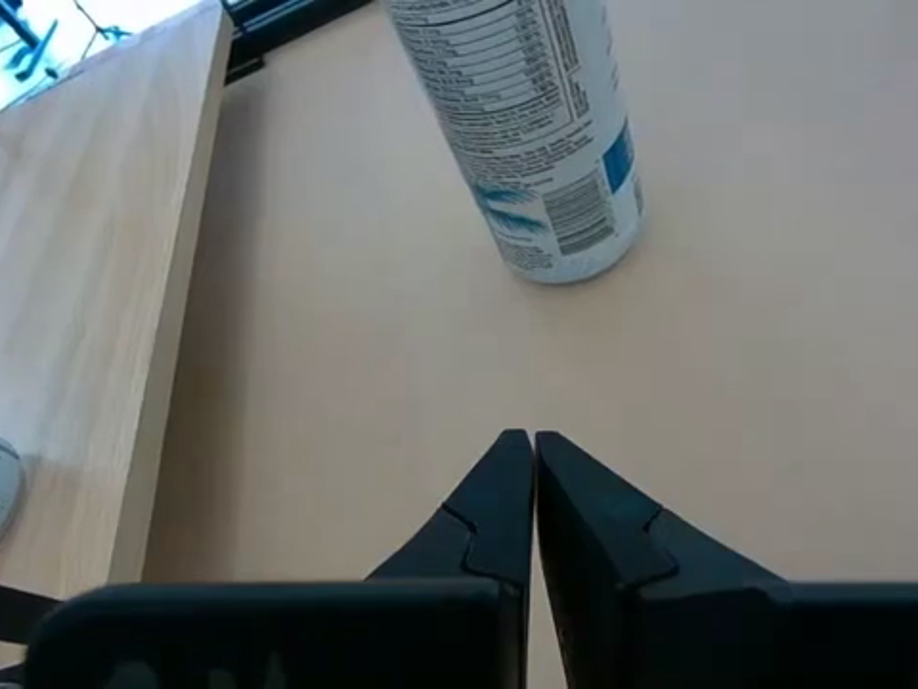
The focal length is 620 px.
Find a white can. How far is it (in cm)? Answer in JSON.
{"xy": [511, 56], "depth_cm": 16.7}
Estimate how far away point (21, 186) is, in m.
0.36
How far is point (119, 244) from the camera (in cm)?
28.1
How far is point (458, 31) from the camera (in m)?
0.16
